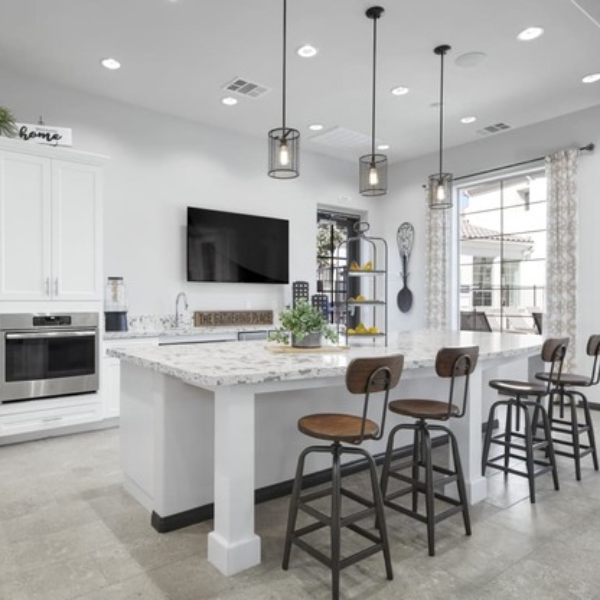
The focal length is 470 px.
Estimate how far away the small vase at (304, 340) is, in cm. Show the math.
Edges: (291, 341), (321, 339)
Physical size ≈ 18.3 cm
Size in the image = √((321 − 291)² + (341 − 339)²) = 30 px
Depth = focal length × physical size ÷ size in the image = 470 × 18.3 ÷ 30 = 286.7 cm
